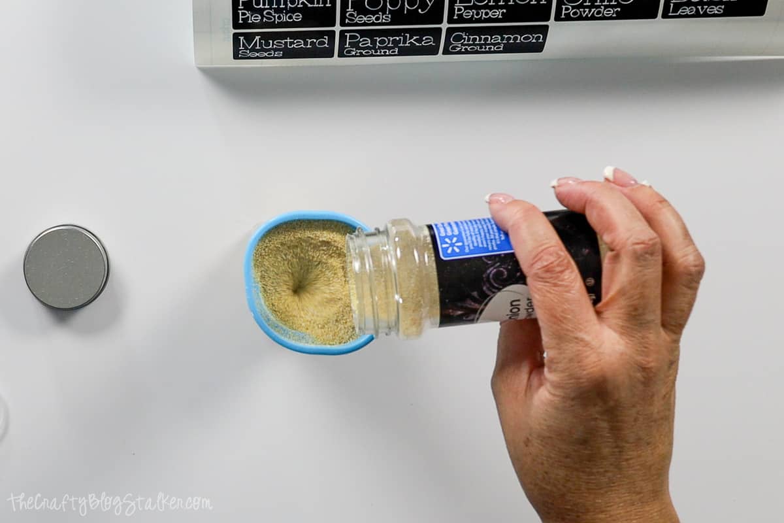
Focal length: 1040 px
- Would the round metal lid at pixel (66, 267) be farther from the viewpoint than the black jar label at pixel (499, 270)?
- yes
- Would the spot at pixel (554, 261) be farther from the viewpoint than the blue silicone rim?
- no
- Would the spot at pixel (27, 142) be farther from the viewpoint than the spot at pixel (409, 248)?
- yes
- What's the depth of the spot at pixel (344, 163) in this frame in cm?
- 52.9 cm
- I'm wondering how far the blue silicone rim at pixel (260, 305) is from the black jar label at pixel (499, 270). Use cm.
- 14.0 cm
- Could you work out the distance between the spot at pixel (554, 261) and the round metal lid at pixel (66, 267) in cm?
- 25.0 cm
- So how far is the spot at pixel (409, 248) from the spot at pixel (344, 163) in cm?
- 11.2 cm
